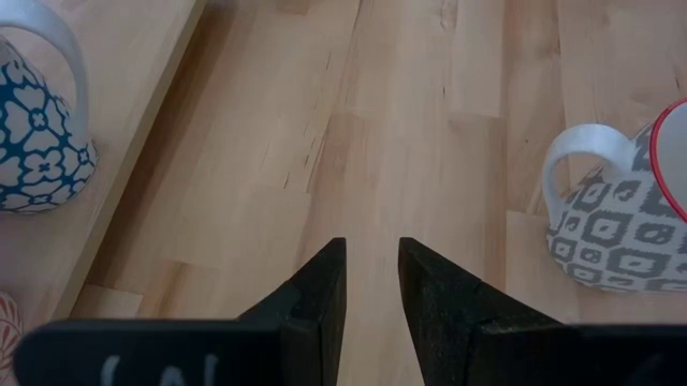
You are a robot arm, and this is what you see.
1. How far do the fingertips need to slide left or right to match up with the blue-flowered mug at <38, 145>? Tell me briefly.
Around 160mm left.
2. What forward advance puts the fingertips level with the blue-flowered mug at <38, 145>? Tell me briefly.
68mm along the approach axis.
3. Relative to where the hand is now, is the grey-patterned mug at <623, 219> left or right? Tell me briefly.
Right, no doubt.
